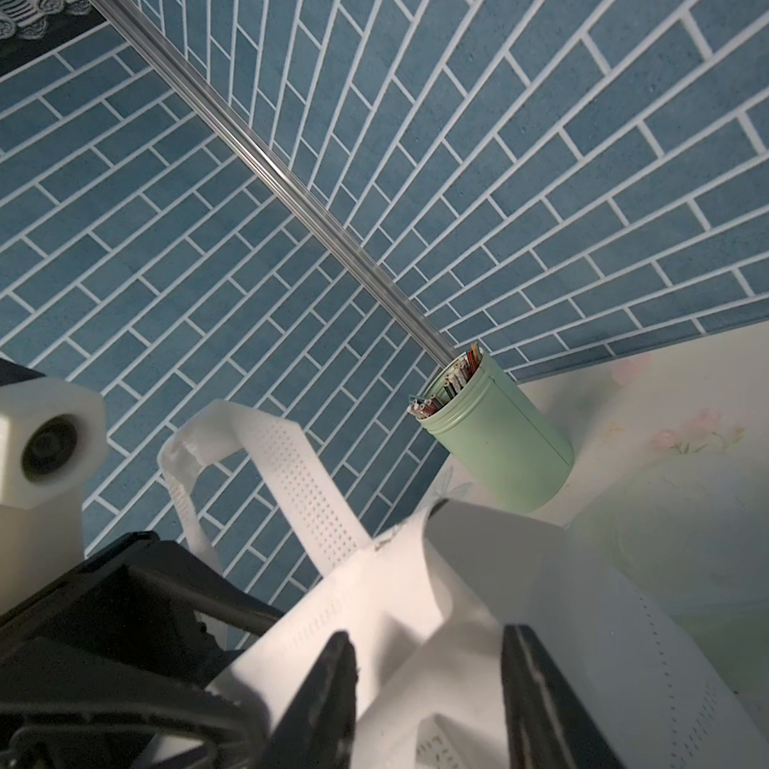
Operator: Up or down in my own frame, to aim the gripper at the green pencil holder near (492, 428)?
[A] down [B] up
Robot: A
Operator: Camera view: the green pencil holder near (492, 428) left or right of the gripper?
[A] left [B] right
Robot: B
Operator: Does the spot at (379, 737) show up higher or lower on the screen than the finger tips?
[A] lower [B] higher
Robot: A
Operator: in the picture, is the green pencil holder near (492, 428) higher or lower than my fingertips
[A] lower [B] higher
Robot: B
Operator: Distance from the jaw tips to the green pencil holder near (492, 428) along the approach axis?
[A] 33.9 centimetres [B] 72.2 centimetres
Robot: A
